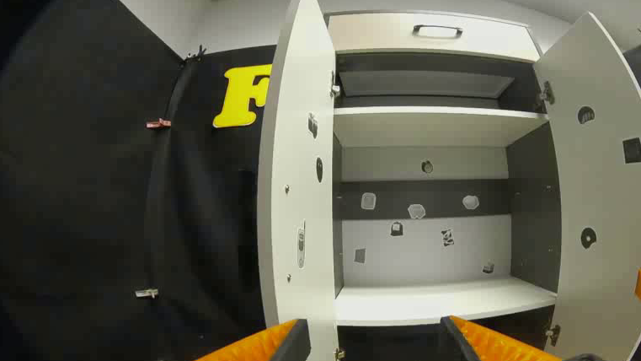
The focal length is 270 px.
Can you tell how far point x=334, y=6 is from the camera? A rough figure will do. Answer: About 123 centimeters
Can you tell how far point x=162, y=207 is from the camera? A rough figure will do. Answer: About 94 centimeters
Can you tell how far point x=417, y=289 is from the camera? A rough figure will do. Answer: About 60 centimeters
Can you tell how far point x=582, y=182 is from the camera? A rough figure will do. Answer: About 30 centimeters
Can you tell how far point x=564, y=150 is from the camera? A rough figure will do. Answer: About 36 centimeters
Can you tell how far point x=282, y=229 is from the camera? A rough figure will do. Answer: About 26 centimeters
